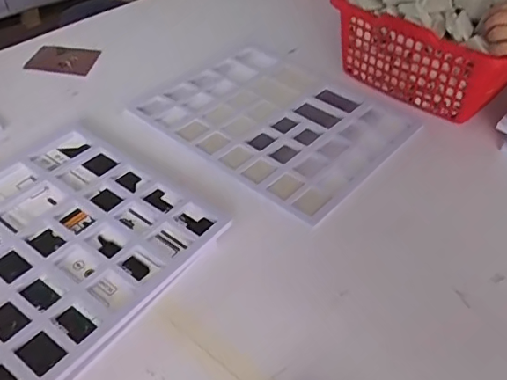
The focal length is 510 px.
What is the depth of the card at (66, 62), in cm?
101.9
